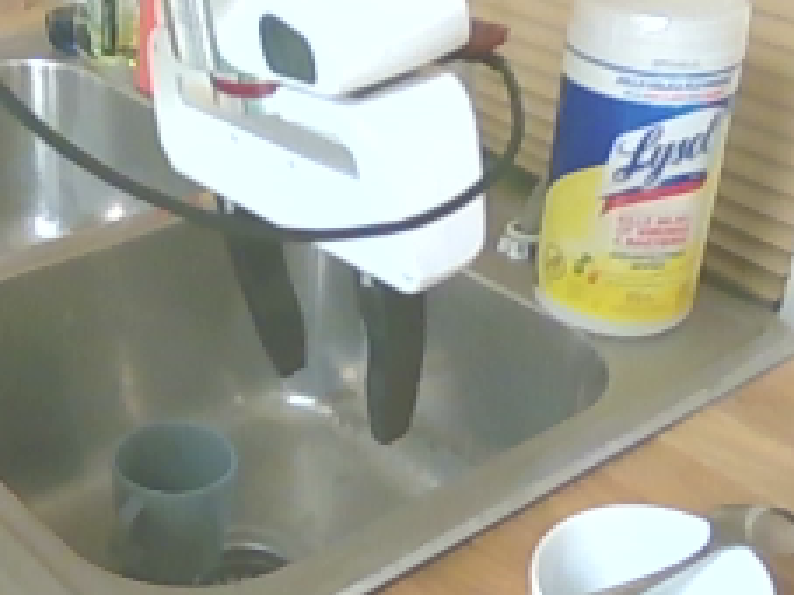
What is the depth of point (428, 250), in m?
0.514
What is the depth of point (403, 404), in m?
0.611
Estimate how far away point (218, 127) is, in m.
0.604
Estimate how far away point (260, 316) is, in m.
0.668
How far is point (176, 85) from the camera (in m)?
0.623
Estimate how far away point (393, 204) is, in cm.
50.3
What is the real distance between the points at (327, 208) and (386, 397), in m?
0.093
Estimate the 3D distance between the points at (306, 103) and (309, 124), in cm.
2.9
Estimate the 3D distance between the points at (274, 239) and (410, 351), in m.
0.098
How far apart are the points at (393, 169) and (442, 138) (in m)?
0.023
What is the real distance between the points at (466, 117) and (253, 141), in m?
0.111
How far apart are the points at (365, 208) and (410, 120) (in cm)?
4.3
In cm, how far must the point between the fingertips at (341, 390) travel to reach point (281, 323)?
4.7
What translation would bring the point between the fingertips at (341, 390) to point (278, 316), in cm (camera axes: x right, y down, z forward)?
-3.0, -3.6, 1.3
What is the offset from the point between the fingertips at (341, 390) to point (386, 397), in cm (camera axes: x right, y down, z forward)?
1.7, 0.6, -5.2
